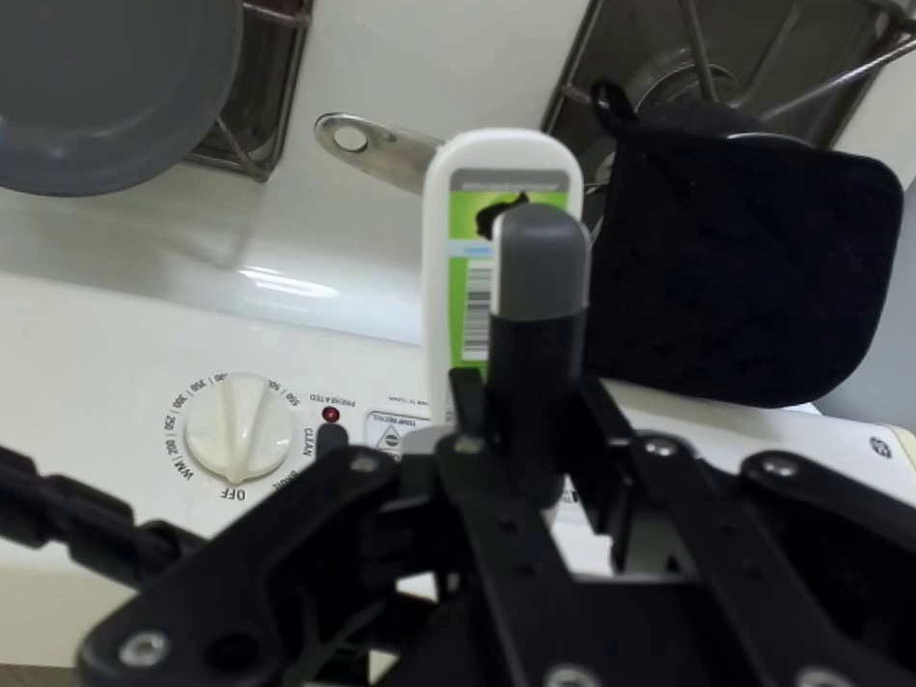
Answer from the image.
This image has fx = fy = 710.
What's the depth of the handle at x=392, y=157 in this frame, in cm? 33.4 cm
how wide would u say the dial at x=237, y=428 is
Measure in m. 0.048 m
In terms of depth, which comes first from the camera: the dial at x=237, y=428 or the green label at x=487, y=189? the green label
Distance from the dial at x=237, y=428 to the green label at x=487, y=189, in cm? 19.1 cm
